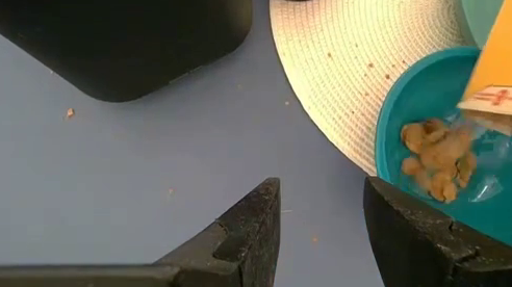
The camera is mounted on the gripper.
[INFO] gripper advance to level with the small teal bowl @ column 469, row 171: 14.6 cm.
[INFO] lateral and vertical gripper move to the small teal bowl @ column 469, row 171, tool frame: 12.8 cm right, 6.5 cm down.
